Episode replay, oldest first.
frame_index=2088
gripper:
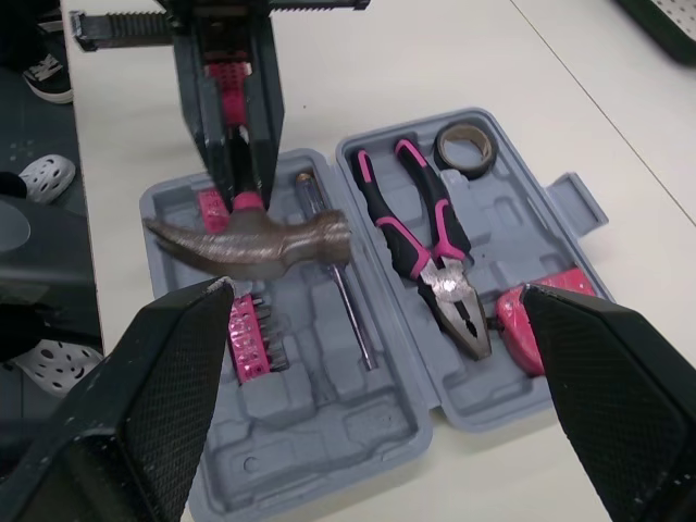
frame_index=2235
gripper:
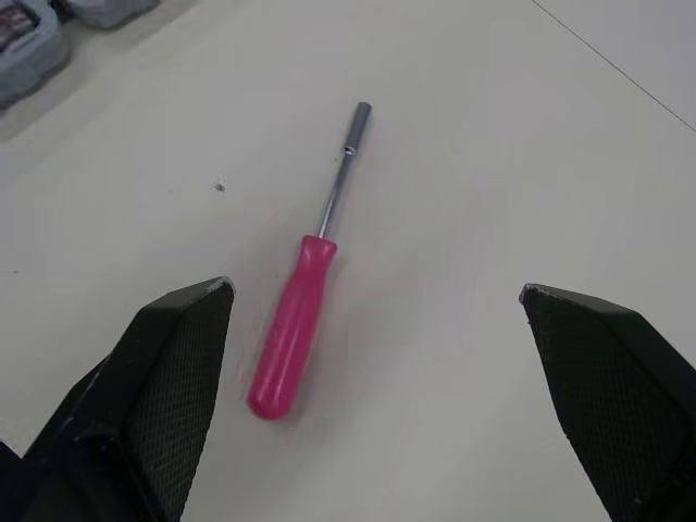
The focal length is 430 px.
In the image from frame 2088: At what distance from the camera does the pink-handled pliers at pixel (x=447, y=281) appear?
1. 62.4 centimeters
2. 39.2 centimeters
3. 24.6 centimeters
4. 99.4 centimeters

3

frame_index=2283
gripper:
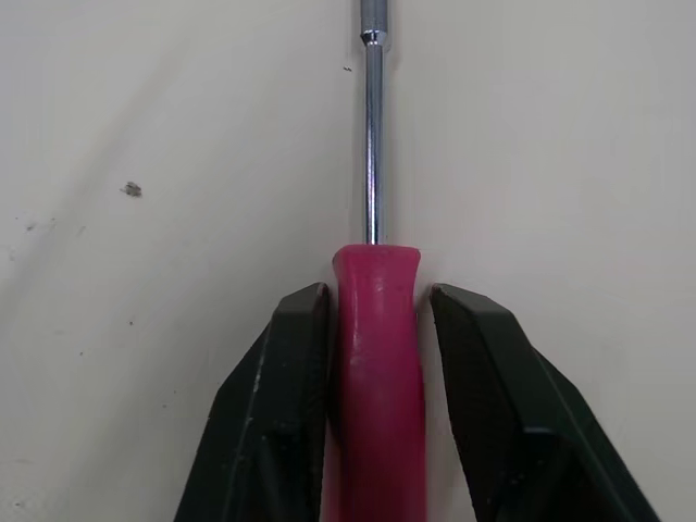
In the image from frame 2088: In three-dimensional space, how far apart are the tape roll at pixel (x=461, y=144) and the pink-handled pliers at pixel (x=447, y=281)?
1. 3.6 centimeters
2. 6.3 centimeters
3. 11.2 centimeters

3

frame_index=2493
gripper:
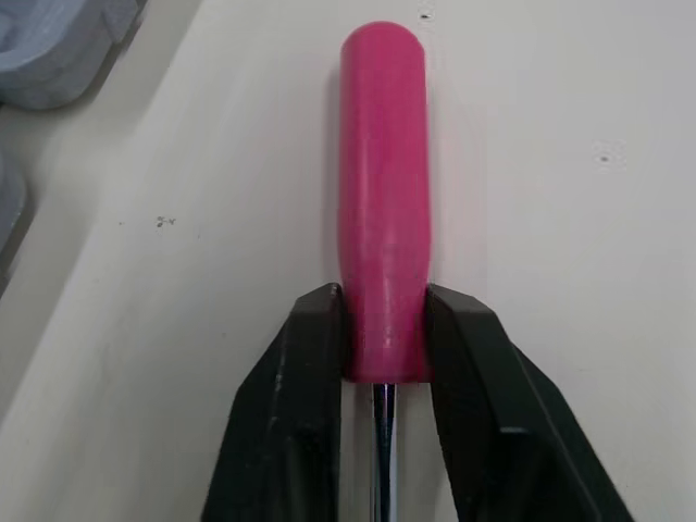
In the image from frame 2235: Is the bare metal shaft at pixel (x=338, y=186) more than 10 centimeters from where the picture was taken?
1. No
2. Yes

2

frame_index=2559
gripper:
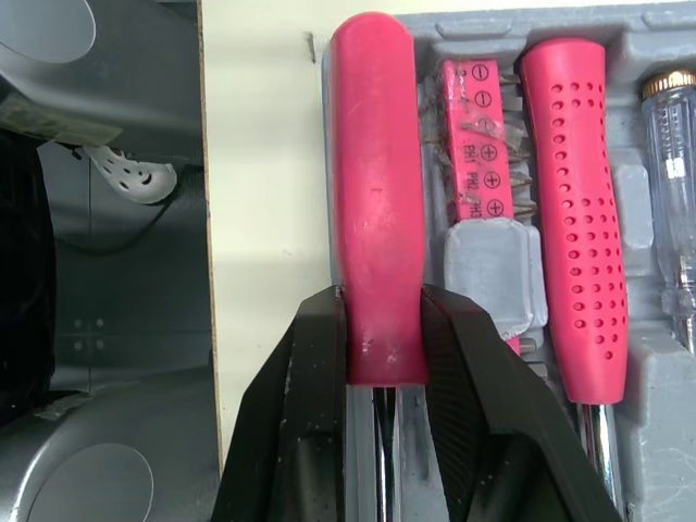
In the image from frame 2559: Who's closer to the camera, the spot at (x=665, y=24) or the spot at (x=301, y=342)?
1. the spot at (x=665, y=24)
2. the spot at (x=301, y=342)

2

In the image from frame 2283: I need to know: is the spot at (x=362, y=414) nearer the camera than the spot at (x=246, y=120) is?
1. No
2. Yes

2

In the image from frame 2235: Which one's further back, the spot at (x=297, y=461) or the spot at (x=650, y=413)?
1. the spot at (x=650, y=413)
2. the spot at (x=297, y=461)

2

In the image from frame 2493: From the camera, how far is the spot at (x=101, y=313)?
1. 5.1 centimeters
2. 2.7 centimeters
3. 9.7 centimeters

3

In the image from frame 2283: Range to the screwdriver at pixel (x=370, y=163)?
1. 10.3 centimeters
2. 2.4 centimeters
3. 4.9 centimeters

1

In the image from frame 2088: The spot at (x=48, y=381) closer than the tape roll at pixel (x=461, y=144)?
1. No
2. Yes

1

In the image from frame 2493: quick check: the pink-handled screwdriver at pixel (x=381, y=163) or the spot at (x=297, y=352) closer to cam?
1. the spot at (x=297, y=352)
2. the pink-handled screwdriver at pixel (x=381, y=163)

1

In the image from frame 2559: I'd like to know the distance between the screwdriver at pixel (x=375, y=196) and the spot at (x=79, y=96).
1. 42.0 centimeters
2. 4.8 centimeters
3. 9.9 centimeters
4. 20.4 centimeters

4

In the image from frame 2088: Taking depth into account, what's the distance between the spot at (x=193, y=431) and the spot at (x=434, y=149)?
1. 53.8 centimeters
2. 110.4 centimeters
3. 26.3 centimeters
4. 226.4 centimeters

3

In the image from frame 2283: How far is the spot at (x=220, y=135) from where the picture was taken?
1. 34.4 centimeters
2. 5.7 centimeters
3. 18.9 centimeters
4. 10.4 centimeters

4

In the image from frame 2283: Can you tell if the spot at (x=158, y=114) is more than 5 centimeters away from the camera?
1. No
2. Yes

2

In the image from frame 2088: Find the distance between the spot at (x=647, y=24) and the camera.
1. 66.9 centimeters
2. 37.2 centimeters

2

